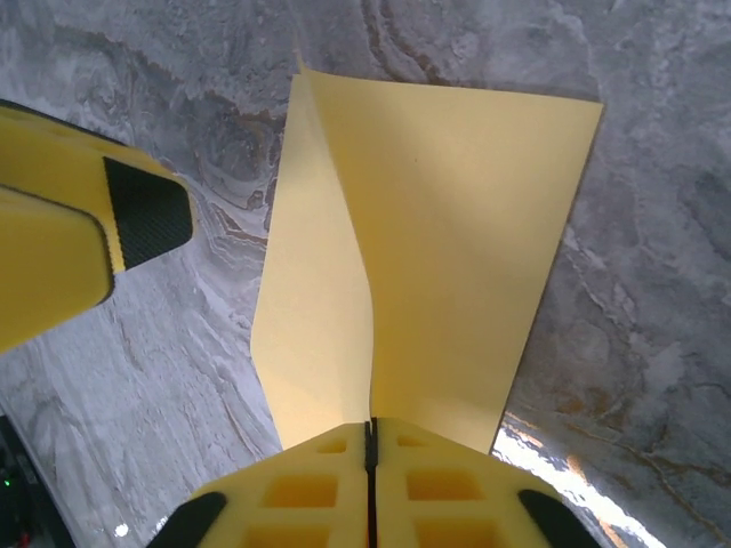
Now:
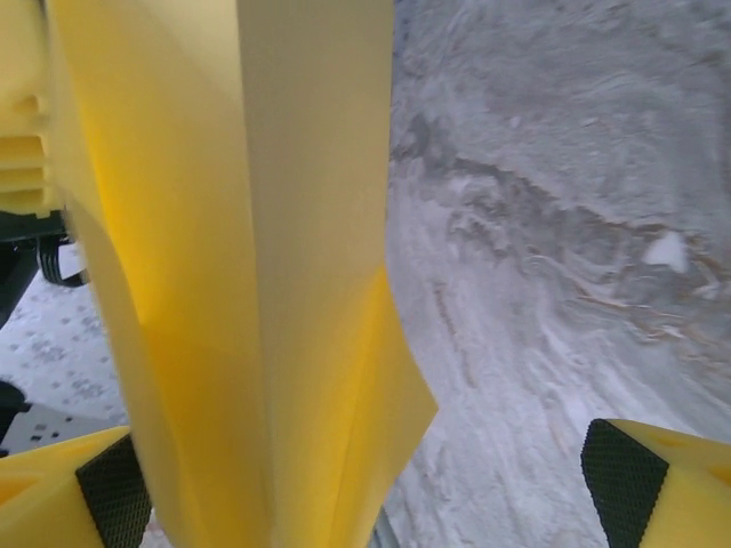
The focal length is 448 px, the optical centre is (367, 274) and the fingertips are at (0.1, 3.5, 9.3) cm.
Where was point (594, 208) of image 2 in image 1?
[226, 92]
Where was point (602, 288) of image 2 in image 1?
[252, 215]
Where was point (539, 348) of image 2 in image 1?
[199, 309]
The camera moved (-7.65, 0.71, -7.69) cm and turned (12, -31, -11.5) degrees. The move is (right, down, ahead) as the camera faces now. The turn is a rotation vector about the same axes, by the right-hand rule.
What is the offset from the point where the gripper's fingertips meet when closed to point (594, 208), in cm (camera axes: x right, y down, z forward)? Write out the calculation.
In image 1: (226, 92)
Lens distortion: small
Corrected for the turn = (226, 92) rotated by (-12, 31, 11.5) degrees = (503, 197)
Parallax in x = 503 - 594 = -91 px
Pixels from centre = 503 - 367 = 136 px
Depth = (focal length * move right - pixels from centre * move ahead) / parallax = (448 * (-7.65) - 136 * (-7.69)) / (-91) = (-3427.2 - (-1045.84)) / (-91) = -2381.36 / (-91) = 26.2 cm
Right of the camera = (x - centre x) * depth / focal length = (594 - 367) * 26.2 / 448 = 13.3 cm
Down from the camera = (y - centre y) * depth / focal length = (208 - 274) * 26.2 / 448 = -3.9 cm
Offset = (right, down, depth) - fingertips = (13.3, -3.9, 26.2) - (0.1, 3.5, 9.3) = (13.2, -7.4, 16.9) cm
Between the fingers? no
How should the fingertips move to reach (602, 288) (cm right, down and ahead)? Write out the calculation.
In image 1: (252, 215)
Lens distortion: small
Corrected for the turn = (252, 215) rotated by (-12, 31, 11.5) degrees = (504, 314)
Parallax in x = 504 - 602 = -98 px
Pixels from centre = 504 - 367 = 137 px
Depth = (focal length * move right - pixels from centre * move ahead) / parallax = (448 * (-7.65) - 137 * (-7.69)) / (-98) = (-3427.2 - (-1053.53)) / (-98) = -2373.67 / (-98) = 24.2 cm
Right of the camera ~ 12.8 cm
Down from the camera ~ 0.8 cm
Offset = (right, down, depth) - fingertips = (12.8, 0.8, 24.2) - (0.1, 3.5, 9.3) = (12.7, -2.7, 14.9) cm
Between the fingers? no
